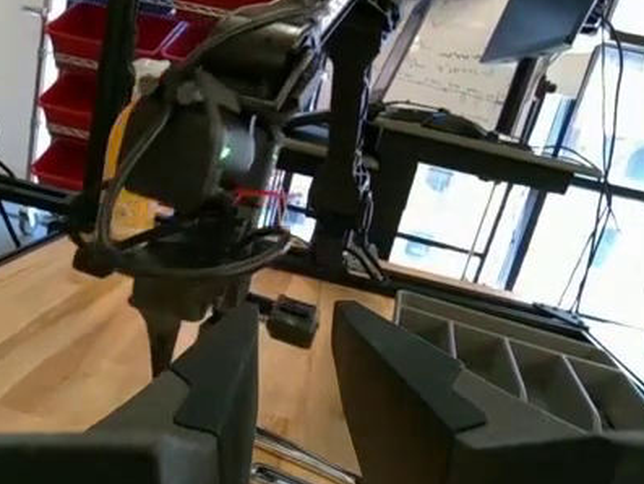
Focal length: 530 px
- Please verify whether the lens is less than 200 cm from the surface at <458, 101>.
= no
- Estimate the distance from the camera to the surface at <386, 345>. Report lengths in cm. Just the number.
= 8.4
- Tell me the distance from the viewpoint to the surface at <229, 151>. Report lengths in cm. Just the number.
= 28.8
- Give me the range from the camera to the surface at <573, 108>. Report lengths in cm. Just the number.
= 353.7
